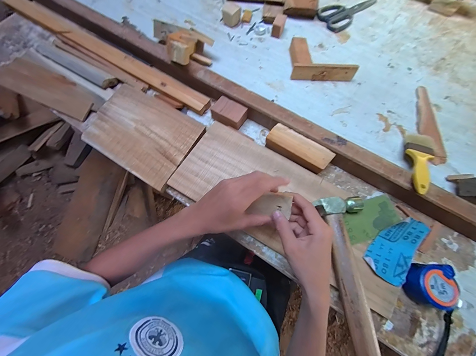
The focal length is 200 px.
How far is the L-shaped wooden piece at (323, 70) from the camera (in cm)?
48.3
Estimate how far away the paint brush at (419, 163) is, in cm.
36.6
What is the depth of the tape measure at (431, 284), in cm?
31.8
